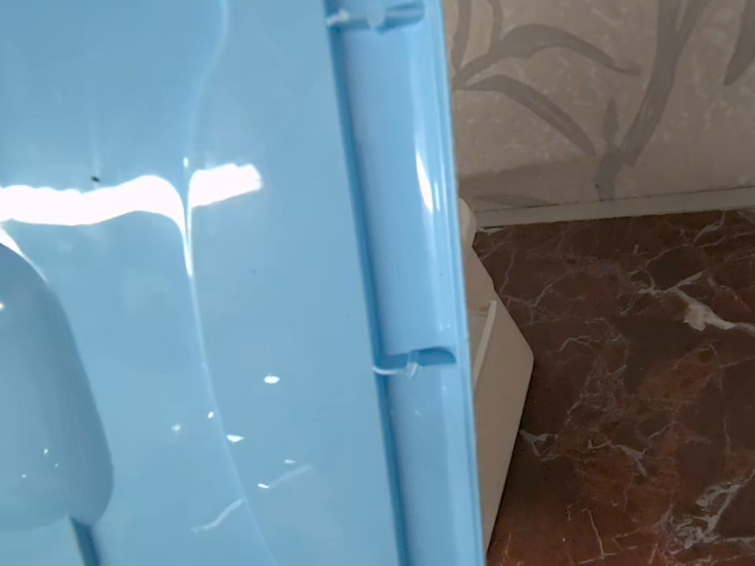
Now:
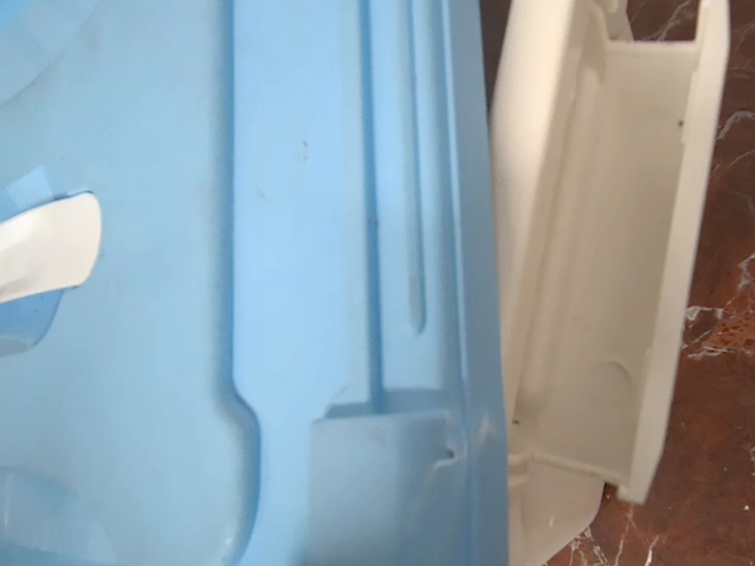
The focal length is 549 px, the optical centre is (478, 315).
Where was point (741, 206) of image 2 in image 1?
[568, 383]
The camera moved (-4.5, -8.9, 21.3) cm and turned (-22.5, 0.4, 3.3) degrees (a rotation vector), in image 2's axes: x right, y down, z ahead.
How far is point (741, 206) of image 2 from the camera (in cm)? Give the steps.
Match in image 1: (568, 383)
Lens distortion: small
Without the rotation = (568, 383) rotated by (22.5, -0.4, -3.3) degrees = (564, 158)
Parallax in x = 564 - 741 = -177 px
Pixels from centre = 564 - 478 = 86 px
Depth = (focal length × move right - pixels from centre × move ahead) / parallax = (549 × (-4.5) - 86 × 21.3) / (-177) = (-2470.5 - 1831.8) / (-177) = -4302.3 / (-177) = 24.3 cm
